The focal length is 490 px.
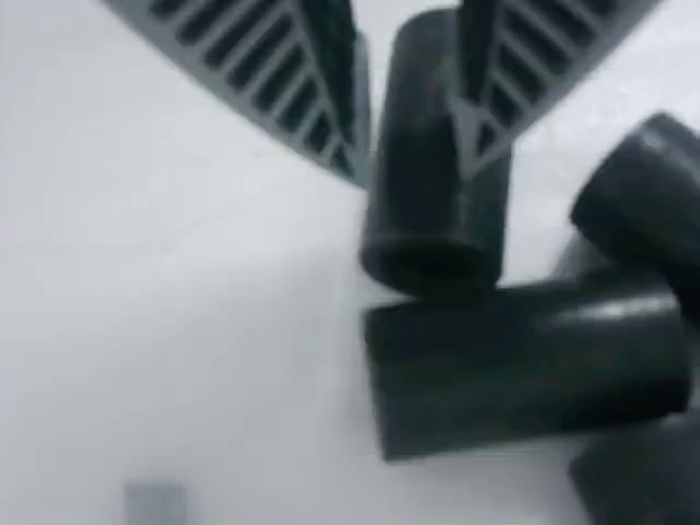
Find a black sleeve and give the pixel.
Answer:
[432, 209]

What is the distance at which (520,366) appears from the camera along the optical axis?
12.5 cm
